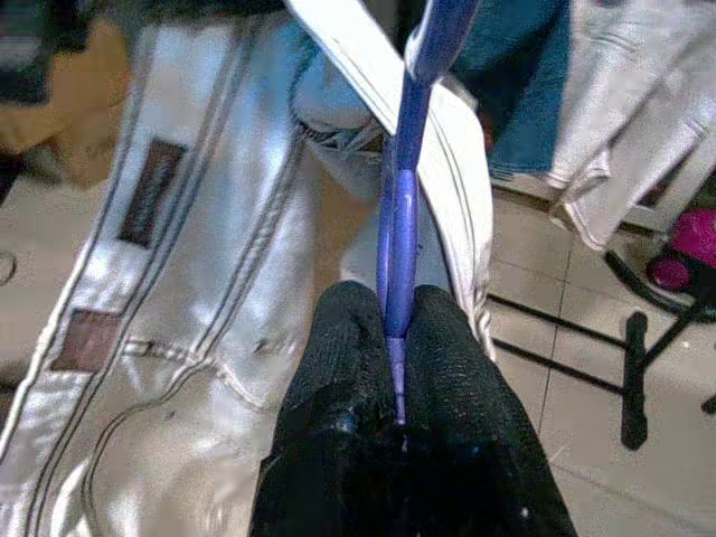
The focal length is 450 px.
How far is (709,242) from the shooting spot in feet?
3.469

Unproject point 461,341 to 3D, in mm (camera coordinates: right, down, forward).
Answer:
(17, 12, 72)

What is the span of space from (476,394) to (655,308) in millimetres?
1290

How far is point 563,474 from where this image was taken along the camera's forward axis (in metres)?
0.837

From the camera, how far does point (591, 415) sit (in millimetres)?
914

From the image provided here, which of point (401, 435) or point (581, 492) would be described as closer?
point (401, 435)

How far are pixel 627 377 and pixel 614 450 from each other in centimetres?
17.4

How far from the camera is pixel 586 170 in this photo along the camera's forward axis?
2.224ft

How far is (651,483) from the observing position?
0.832m

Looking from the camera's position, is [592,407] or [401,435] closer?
[401,435]

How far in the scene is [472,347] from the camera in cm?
7.2

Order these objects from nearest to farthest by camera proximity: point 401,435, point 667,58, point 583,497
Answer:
point 401,435
point 667,58
point 583,497

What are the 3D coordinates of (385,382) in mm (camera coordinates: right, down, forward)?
(4, 17, 64)

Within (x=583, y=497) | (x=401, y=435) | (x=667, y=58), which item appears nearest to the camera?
(x=401, y=435)

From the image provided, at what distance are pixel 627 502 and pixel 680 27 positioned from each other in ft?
2.537

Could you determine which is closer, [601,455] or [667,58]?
[667,58]

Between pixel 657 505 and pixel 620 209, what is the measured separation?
0.563 m

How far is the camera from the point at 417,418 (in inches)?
2.47

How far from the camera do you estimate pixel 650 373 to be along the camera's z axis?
0.987m

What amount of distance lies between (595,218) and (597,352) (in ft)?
1.545

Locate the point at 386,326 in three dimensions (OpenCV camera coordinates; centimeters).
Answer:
(0.5, 1.1, 7.9)

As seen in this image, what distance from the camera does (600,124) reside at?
644mm

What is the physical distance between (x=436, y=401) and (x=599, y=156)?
72.3cm
